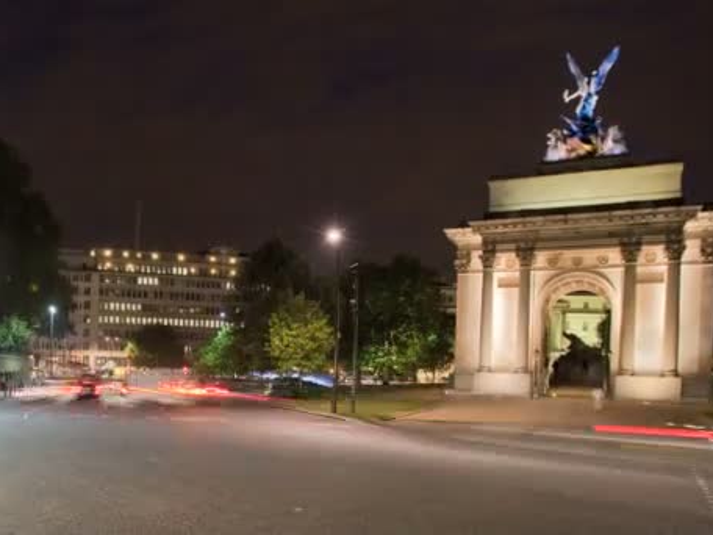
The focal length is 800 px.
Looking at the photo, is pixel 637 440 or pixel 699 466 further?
pixel 637 440

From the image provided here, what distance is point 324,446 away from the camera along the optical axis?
847 inches

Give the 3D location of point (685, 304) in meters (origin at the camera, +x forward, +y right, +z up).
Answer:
(43.52, 18.32, -2.05)

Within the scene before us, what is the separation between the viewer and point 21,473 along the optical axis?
15.2 metres

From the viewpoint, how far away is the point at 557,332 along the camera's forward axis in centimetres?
5497

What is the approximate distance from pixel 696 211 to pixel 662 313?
19.2 feet

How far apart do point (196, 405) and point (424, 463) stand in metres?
26.5

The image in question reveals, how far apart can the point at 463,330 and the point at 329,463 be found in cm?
3416

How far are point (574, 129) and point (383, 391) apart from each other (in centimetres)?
2258

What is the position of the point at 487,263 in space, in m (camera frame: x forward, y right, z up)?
(48.79, 8.05, 0.24)

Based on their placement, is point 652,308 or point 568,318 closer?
point 652,308

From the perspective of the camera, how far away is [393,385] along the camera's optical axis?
2628 inches

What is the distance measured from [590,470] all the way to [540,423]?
14765 mm

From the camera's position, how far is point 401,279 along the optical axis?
69954mm

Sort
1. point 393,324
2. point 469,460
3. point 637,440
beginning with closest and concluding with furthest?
point 469,460
point 637,440
point 393,324

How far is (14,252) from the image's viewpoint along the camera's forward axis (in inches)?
2550

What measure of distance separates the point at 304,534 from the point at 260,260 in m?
69.6

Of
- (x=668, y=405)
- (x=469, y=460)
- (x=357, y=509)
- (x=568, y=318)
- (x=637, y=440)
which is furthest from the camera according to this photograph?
(x=568, y=318)

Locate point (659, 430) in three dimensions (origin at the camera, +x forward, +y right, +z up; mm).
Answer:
(28584, 11043, -5967)

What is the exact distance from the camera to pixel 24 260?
2620 inches

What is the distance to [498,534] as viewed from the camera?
1055 cm

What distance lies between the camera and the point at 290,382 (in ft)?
184

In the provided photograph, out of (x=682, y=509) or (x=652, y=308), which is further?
(x=652, y=308)
